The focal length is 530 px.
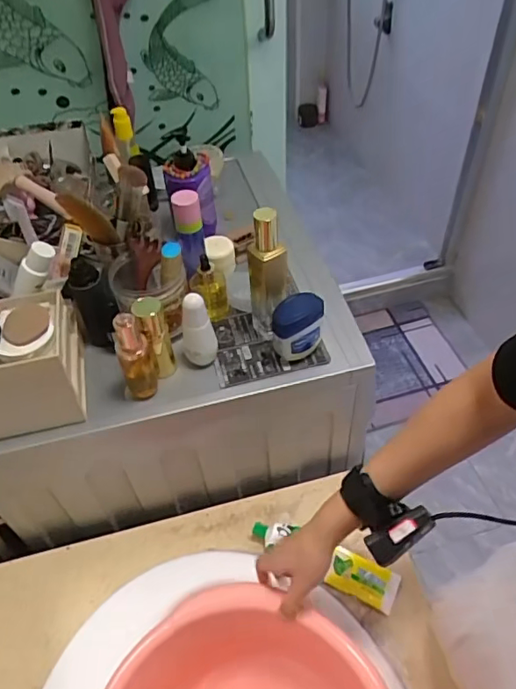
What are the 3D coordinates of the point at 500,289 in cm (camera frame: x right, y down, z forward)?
(85.6, -19.3, 188.7)

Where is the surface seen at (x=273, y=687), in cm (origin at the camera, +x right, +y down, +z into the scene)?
(2.0, 44.5, 69.4)

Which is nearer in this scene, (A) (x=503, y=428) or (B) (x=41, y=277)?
(A) (x=503, y=428)

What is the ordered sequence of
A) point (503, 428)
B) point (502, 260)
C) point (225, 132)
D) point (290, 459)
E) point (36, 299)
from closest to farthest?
1. point (503, 428)
2. point (36, 299)
3. point (290, 459)
4. point (225, 132)
5. point (502, 260)

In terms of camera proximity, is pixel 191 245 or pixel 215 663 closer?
pixel 215 663

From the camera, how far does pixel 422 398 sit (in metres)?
1.792

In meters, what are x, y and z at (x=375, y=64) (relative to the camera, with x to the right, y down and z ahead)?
(0.394, -0.939, 1.798)

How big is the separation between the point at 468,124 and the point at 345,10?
934 millimetres

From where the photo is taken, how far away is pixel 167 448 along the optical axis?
72.2 centimetres

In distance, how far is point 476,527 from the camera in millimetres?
1440

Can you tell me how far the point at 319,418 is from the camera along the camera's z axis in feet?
2.487

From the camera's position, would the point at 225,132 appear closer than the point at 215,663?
No

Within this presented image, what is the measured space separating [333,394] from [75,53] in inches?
51.51

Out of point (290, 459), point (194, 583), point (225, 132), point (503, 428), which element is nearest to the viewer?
point (503, 428)

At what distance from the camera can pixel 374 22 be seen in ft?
5.606

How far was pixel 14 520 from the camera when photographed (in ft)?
2.480

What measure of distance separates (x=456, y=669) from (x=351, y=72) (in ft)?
6.028

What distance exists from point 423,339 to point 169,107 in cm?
117.6

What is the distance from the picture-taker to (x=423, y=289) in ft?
6.763

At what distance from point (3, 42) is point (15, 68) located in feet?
0.215

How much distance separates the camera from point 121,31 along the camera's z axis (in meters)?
1.640

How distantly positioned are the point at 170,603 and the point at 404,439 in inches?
16.47

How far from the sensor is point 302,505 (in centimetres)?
80.4
